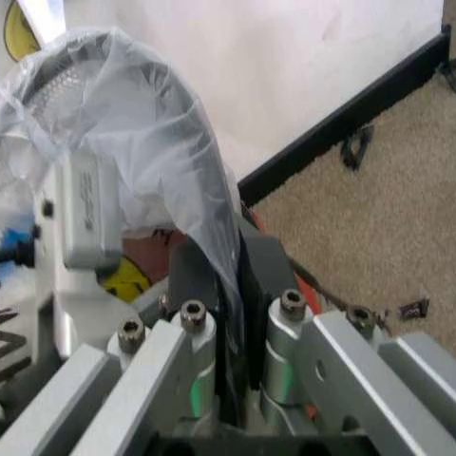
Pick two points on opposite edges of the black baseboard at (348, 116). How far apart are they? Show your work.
True size ≈ 4.5 cm
Edges: (341, 106), (357, 128)
Size in pixels = sqrt((357 - 341)^2 + (128 - 106)^2) = 27 px
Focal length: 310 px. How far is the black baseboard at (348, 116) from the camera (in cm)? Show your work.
Depth = focal length * true size / size in pixels = 310 * 4.5 / 27 = 51.7 cm
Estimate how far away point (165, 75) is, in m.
0.129
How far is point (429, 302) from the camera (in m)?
0.369
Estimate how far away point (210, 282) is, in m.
0.099
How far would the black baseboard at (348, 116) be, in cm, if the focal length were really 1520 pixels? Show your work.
Depth = focal length * true size / size in pixels = 1520 * 4.5 / 27 = 253.3 cm
